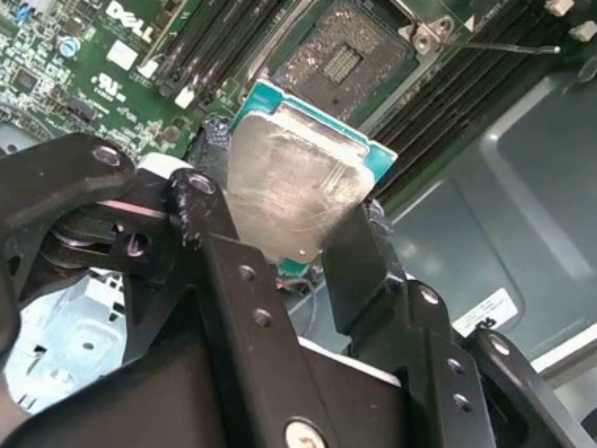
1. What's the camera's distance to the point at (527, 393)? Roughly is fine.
4 in
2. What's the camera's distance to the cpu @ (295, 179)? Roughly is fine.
6 in
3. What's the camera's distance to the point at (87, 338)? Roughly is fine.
11 in
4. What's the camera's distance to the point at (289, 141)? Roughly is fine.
5 in
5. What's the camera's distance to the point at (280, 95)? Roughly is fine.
5 in
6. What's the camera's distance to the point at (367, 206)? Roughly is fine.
6 in
